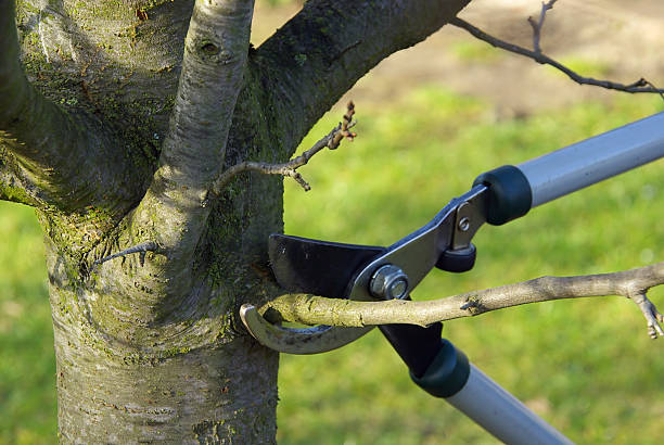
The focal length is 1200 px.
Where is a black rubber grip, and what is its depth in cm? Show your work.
Position in the image: (445, 372)
Edges: (428, 392), (462, 352)
Apparent span = sqrt((462 - 428)^2 + (392 - 352)^2) = 52 px
Real span ≈ 4.1 cm
Distance from the camera = focal length * real span / apparent span = 1200 * 4.1 / 52 = 94.6 cm
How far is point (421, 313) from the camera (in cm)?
68.0
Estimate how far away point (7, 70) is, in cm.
64.5
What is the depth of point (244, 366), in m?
0.812
